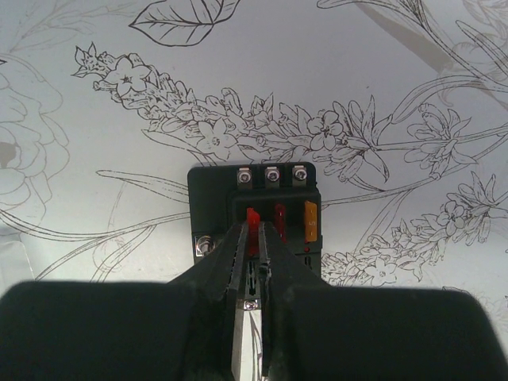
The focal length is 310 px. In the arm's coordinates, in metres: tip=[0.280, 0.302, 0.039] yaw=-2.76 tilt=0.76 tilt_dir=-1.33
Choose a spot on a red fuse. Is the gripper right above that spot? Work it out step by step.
Red fuse: at (252, 218)
Going straight down, the gripper lands at: (244, 230)
Error right in the image ≈ 0.004 m
Error up in the image ≈ 0.006 m
Image right, in the arm's axes = (cos(yaw), sin(yaw)) = (cos(-2.76), sin(-2.76)) = (-0.928, -0.372)
Image up, in the arm's axes = (-sin(yaw), cos(yaw)) = (0.372, -0.928)
Move = error right × image right + error up × image up = 0.004 × (-0.928, -0.372) + 0.006 × (0.372, -0.928) = (-0.001, -0.007) m
Goal = tip + move = (0.280, 0.302) + (-0.001, -0.007) = (0.279, 0.295) m
Distance to move = √((-0.001)² + (-0.007)²) = 0.007 m
Lined up (within 0.02 m)? 0.007 < 0.02, so yes
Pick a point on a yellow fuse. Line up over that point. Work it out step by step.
Yellow fuse: at (309, 221)
Going straight down, the gripper lands at: (244, 230)
Error right in the image ≈ 0.035 m
Error up in the image ≈ 0.001 m
Image right, in the arm's axes = (cos(yaw), sin(yaw)) = (cos(-2.76), sin(-2.76)) = (-0.928, -0.372)
Image up, in the arm's axes = (-sin(yaw), cos(yaw)) = (0.372, -0.928)
Move = error right × image right + error up × image up = 0.035 × (-0.928, -0.372) + 0.001 × (0.372, -0.928) = (-0.032, -0.014) m
Goal = tip + move = (0.280, 0.302) + (-0.032, -0.014) = (0.248, 0.288) m
Distance to move = √((-0.032)² + (-0.014)²) = 0.035 m
Lined up before the move (within 0.02 m)? 0.035 ≥ 0.02, so no
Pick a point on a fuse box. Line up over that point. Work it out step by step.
Fuse box: at (210, 199)
Going straight down, the gripper lands at: (244, 230)
Error right in the image ≈ -0.016 m
Error up in the image ≈ 0.012 m
Image right, in the arm's axes = (cos(yaw), sin(yaw)) = (cos(-2.76), sin(-2.76)) = (-0.928, -0.372)
Image up, in the arm's axes = (-sin(yaw), cos(yaw)) = (0.372, -0.928)
Move = error right × image right + error up × image up = -0.016 × (-0.928, -0.372) + 0.012 × (0.372, -0.928) = (0.019, -0.005) m
Goal = tip + move = (0.280, 0.302) + (0.019, -0.005) = (0.299, 0.297) m
Distance to move = √(0.019² + (-0.005)²) = 0.01965 m
Lined up before the move (within 0.02 m)? 0.01965 < 0.02, so yes
